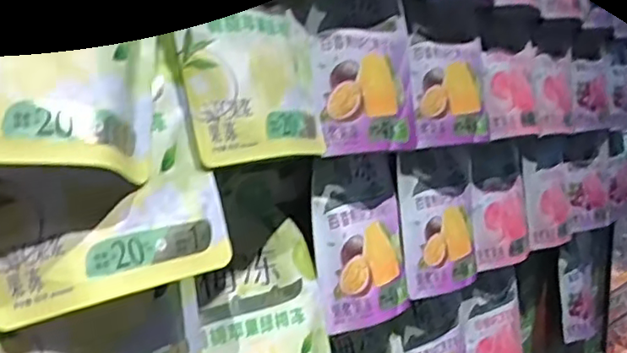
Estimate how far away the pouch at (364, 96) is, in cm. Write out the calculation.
Endpoints: (364, 29), (364, 152)
Real size: about 10.0 cm
Size in the image = 152 - 29 = 123 px
Focal length: about 630 px
Depth = focal length * real size / size in the image = 630 * 10.0 / 123 = 51.2 cm
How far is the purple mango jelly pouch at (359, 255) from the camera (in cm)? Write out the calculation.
Endpoints: (347, 155), (367, 327)
Real size: about 14.3 cm
Size in the image = sqrt((367 - 347)^2 + (327 - 155)^2) = 173 px
Depth = focal length * real size / size in the image = 630 * 14.3 / 173 = 52.1 cm
